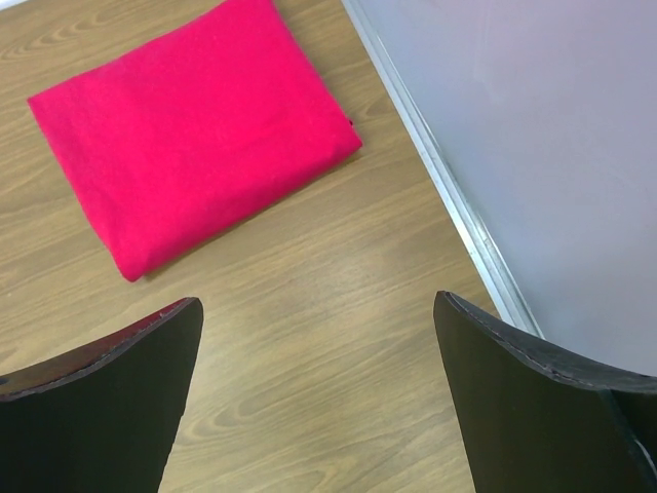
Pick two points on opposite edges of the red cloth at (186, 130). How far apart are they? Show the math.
Actual size ≈ 25.1 cm
Edges: (76, 192), (309, 63)
Size in pixels = √((309 - 76)² + (192 - 63)²) = 266 px
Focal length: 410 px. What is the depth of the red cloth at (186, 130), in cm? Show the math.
Depth = focal length · actual size / size in pixels = 410 · 25.1 / 266 = 38.7 cm
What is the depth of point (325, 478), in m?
0.341
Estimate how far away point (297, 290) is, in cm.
37.6
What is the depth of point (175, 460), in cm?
34.9
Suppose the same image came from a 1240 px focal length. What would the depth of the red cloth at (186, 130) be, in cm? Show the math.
Depth = focal length · actual size / size in pixels = 1240 · 25.1 / 266 = 117.0 cm
